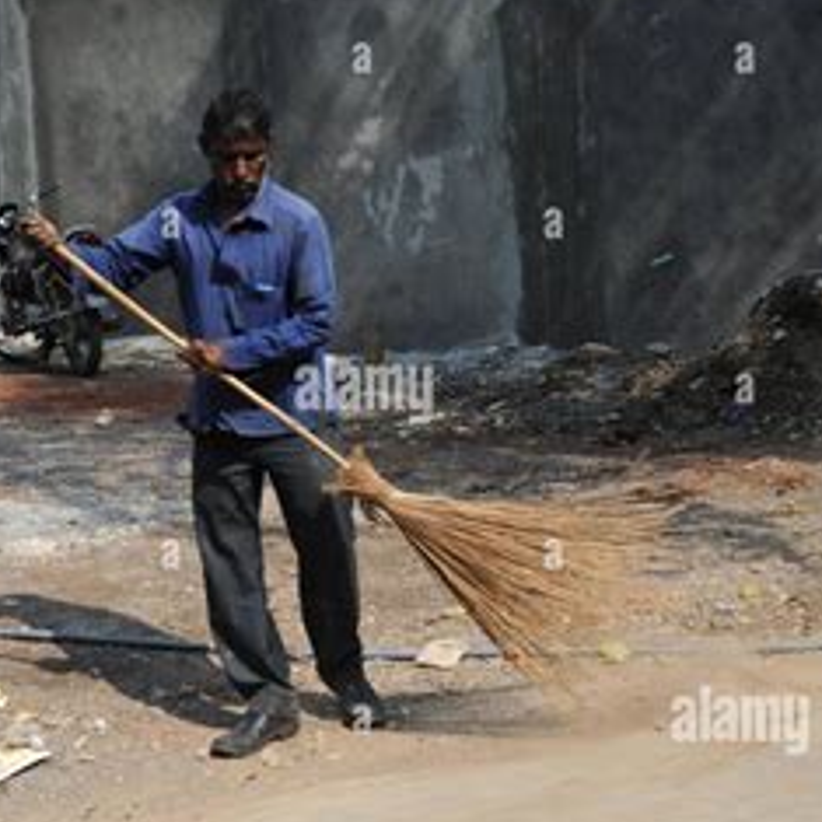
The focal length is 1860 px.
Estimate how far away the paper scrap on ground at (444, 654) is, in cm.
588.3
